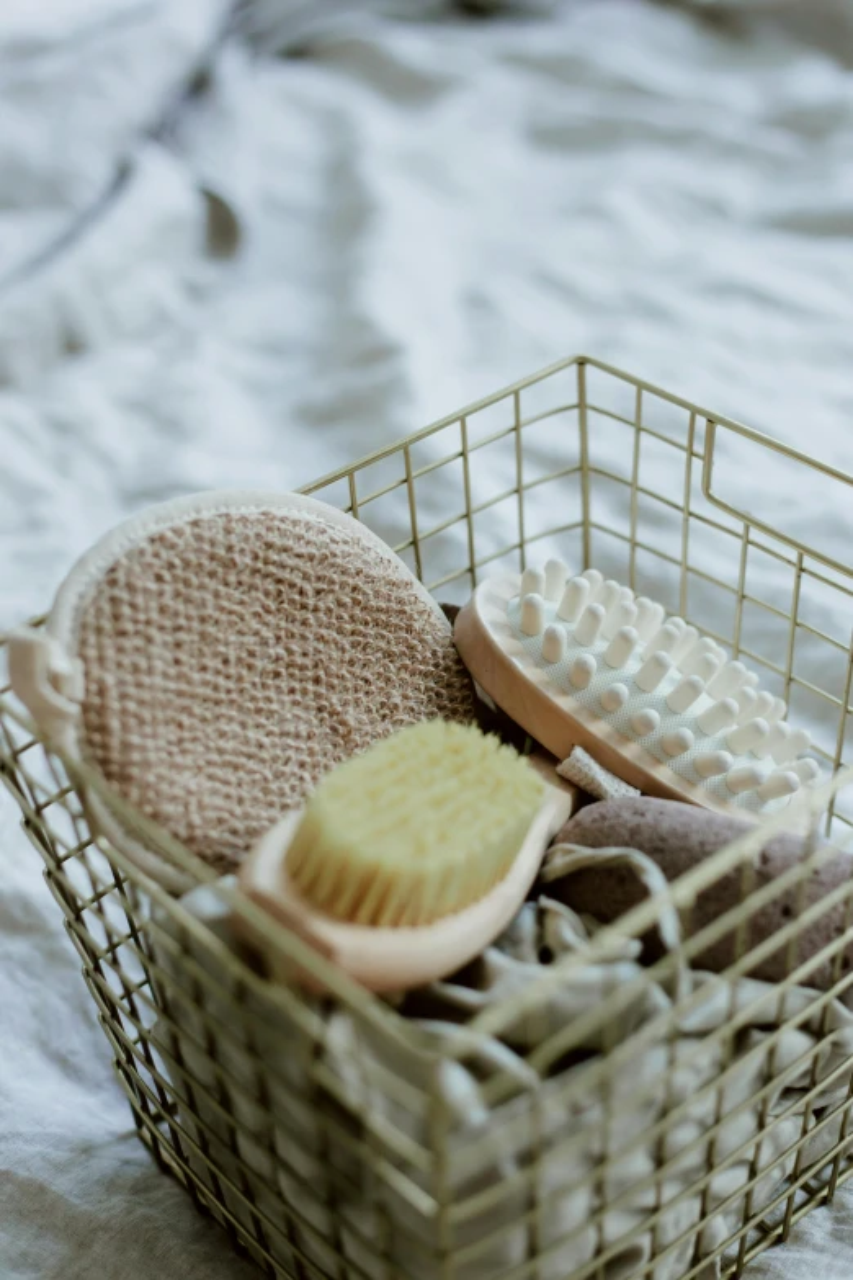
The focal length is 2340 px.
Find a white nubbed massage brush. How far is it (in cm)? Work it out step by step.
Pixel: (631, 689)
Opposite edges: (468, 604), (811, 783)
Span in pixels = √((811 - 468)² + (783 - 604)²) = 387 px
True span ≈ 11.5 cm
Distance from the camera = focal length · true span / span in pixels = 2340 · 11.5 / 387 = 69.5 cm
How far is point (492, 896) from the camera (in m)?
0.612
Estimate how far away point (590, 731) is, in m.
0.685
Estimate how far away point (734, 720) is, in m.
0.689
